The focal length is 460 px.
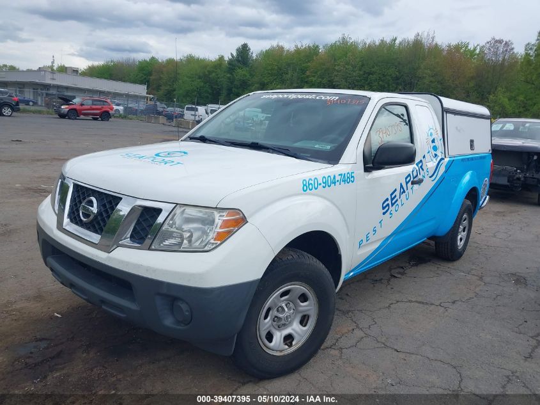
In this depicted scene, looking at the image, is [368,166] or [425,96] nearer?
[368,166]

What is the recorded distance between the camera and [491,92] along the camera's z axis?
146ft

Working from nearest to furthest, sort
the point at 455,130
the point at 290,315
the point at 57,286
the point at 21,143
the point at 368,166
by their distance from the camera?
the point at 290,315 < the point at 368,166 < the point at 57,286 < the point at 455,130 < the point at 21,143

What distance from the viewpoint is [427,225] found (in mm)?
4668

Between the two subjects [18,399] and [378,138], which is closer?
[18,399]

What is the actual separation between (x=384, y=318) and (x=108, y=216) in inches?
97.5

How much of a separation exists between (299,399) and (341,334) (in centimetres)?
95

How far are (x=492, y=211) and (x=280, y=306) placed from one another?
7798 millimetres

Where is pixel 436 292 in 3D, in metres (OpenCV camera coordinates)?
(1.68, 0.91, 4.66)

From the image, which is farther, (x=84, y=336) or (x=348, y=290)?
(x=348, y=290)

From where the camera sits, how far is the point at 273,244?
8.61 feet

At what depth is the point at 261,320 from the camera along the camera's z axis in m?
2.73

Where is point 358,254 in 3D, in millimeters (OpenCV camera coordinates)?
(686, 407, 3584)

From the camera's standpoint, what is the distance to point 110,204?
268 centimetres

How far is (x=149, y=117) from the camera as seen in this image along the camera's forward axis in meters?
44.1

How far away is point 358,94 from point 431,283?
223 cm

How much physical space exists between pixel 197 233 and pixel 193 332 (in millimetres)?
522

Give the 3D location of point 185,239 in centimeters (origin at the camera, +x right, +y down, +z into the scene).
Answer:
(-45, 20, 246)

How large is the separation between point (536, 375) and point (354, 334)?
4.15 ft

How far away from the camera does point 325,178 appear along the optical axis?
3.11 metres

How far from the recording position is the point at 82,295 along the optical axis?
109 inches

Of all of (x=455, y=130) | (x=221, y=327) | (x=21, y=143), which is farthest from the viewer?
(x=21, y=143)

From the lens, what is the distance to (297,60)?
62.9m
